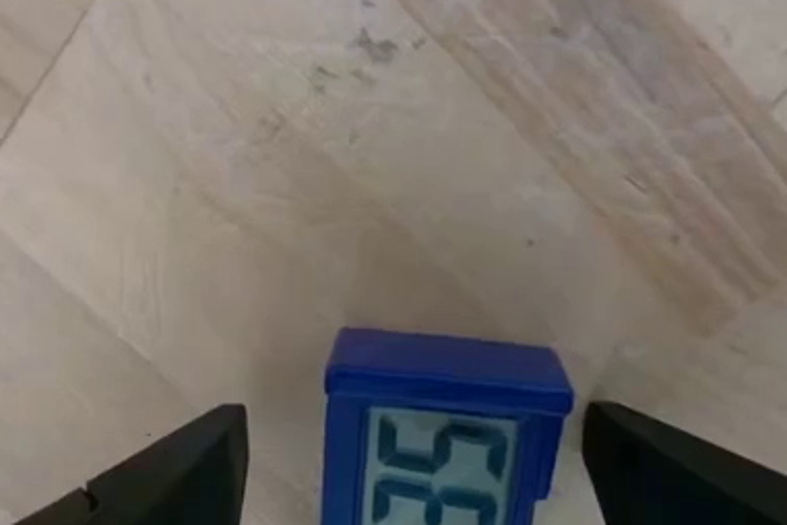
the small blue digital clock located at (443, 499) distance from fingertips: 1.7 cm
